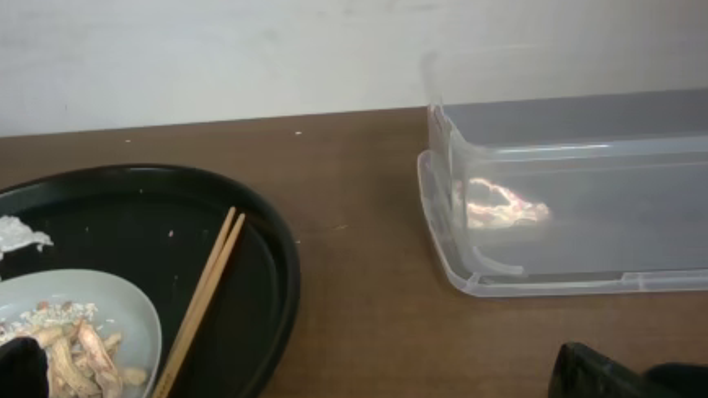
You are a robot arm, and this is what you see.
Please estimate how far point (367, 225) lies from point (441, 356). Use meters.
0.137 m
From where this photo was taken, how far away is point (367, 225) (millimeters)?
427 mm
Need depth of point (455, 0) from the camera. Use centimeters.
55.5 cm
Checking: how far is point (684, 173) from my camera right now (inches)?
12.3 in
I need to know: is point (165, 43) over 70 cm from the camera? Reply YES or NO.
NO
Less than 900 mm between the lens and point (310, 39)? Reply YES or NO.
YES
